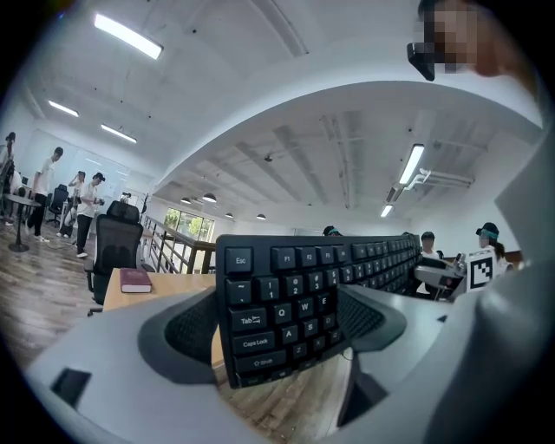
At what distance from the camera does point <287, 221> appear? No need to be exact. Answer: 276 inches
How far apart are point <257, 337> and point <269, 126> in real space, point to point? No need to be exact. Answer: 53 inches
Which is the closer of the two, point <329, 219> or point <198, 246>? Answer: Point <198, 246>
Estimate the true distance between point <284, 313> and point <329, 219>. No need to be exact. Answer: 251 inches
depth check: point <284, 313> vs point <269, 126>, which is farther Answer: Point <269, 126>
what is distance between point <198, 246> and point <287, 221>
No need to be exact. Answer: 241 inches
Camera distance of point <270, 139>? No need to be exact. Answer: 118 inches
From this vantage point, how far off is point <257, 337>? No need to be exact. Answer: 3 inches
